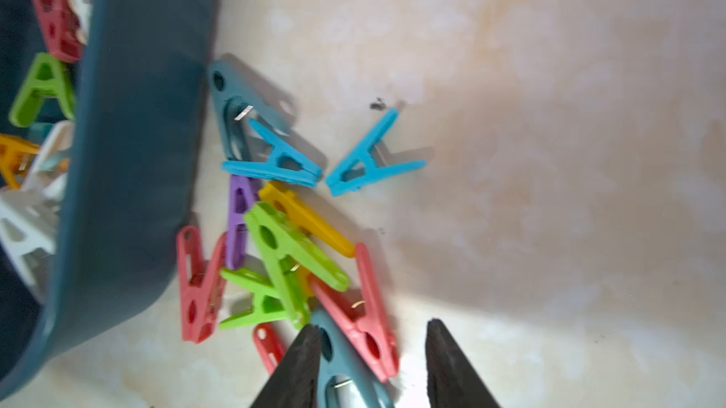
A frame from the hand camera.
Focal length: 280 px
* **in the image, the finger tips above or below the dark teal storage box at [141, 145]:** Below.
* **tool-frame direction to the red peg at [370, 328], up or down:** Down.
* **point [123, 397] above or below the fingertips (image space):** Below.
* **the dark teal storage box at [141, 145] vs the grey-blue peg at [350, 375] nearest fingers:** The grey-blue peg.
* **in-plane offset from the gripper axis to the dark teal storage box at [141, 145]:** Left by 10.1 cm; up by 4.7 cm.
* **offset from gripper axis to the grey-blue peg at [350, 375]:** Left by 1.2 cm; down by 4.2 cm.
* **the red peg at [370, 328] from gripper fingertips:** 3.5 cm.
